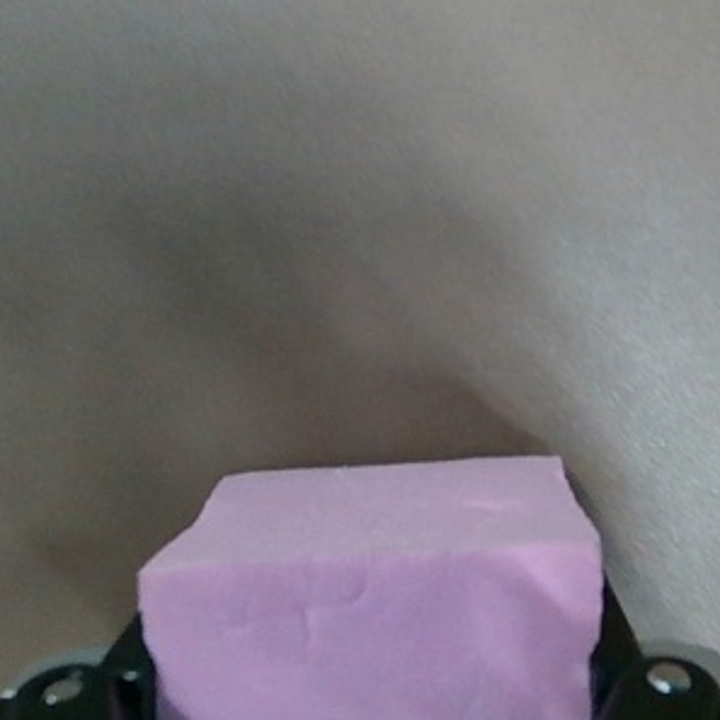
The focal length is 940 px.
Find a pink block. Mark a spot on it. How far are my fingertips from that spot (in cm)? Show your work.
Where the fingertips would meet: at (390, 583), depth ≈ 16.4 cm
Pink block: at (374, 636), depth ≈ 11.4 cm
Ahead = object depth − fingertip depth = 11.4 − 16.4 = -5.0 cm
Right of the fingertips ≈ 0.1 cm
Down from the fingertips ≈ -1.1 cm
Straight-line distance = √(ahead² + right² + down²) = √((-5.0)² + 0.1² + (-1.1)²) = 5.1 cm
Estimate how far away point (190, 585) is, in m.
0.12
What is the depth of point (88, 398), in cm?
17.8
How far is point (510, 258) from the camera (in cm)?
17.8
